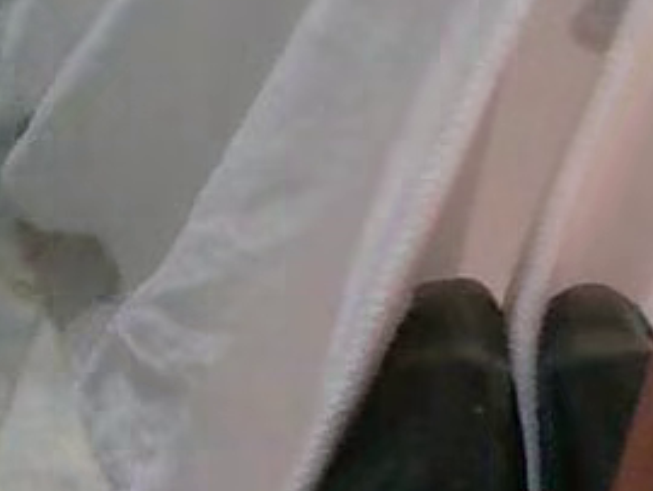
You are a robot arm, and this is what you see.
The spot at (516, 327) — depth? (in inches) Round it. I'd say 3 in.
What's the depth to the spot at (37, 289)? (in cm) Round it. The depth is 70 cm.
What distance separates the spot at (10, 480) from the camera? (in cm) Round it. Approximately 68 cm.
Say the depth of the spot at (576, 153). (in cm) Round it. Depth: 9 cm.
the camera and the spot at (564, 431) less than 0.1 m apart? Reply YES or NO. YES.
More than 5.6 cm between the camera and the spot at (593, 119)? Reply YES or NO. YES.
